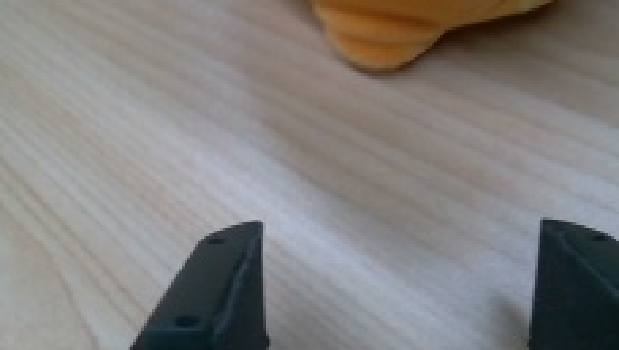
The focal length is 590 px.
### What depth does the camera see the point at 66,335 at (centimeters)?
Approximately 12cm.

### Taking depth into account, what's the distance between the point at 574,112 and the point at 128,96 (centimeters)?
Approximately 11cm.

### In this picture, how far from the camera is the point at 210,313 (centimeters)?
Approximately 7cm.

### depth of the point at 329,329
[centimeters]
Approximately 11cm.

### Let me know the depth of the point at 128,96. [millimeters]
Approximately 148mm.

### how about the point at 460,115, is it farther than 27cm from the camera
No.

